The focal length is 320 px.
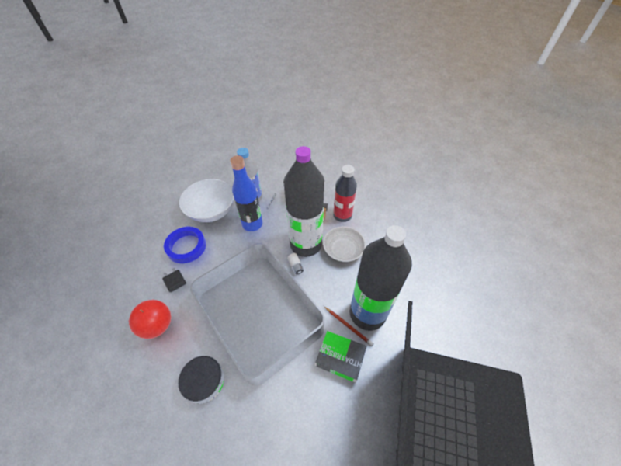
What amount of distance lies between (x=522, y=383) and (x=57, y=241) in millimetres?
1178

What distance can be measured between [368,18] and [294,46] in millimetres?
530

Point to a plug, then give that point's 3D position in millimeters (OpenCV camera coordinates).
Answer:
[174,280], at (-333, 117, 772)

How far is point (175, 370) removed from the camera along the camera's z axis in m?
0.665

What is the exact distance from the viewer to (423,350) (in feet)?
2.216

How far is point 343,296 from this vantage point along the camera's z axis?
0.764 m

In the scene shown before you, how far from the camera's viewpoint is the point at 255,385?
643 millimetres

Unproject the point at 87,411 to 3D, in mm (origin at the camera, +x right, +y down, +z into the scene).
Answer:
(-439, 351, 621)

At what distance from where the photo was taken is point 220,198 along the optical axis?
946 millimetres

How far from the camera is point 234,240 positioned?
865 millimetres

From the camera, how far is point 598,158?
1.056 m

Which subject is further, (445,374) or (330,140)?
(330,140)

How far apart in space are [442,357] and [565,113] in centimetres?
114.4

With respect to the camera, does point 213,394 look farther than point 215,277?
No

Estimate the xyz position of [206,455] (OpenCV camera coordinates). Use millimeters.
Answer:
(-190, 407, 578)

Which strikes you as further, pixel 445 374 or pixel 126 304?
pixel 126 304

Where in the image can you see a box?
(341, 356)

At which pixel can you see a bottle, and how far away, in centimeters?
(245, 196), 77.2 centimeters

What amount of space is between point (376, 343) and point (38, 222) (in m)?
0.989

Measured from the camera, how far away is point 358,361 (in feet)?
2.121
